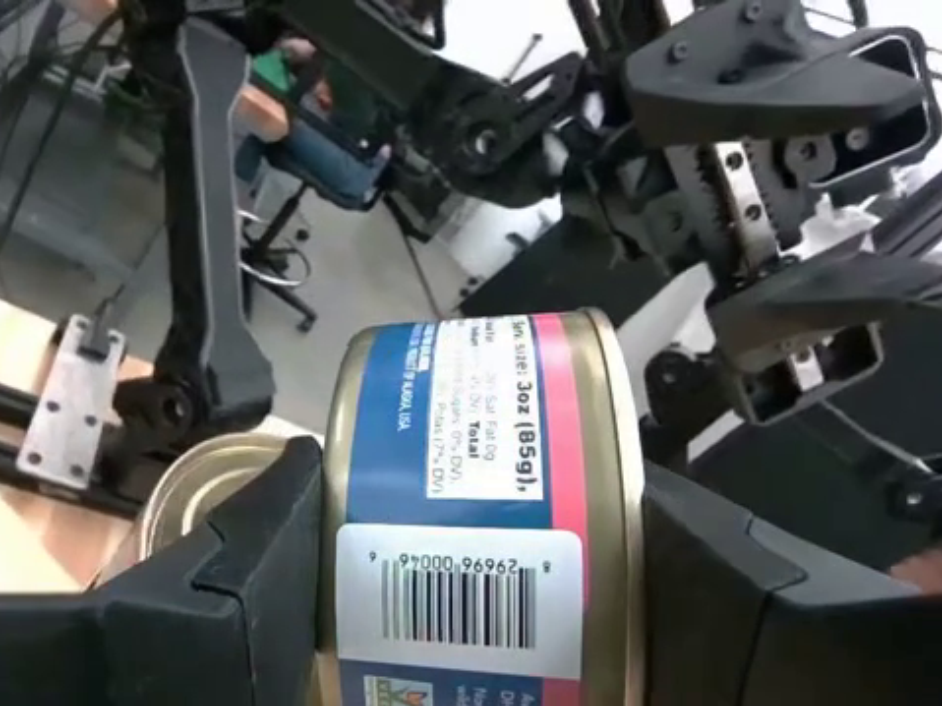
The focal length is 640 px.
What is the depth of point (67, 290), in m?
1.845
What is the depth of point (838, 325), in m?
0.191
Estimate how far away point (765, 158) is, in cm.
23.0
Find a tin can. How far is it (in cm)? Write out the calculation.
Position in the image: (480, 602)
Endpoints: (325, 509), (638, 509)
Size in the image = 638 − 325 = 313 px
Actual size ≈ 4.2 cm
Distance = focal length × actual size ÷ size in the image = 640 × 4.2 ÷ 313 = 8.6 cm
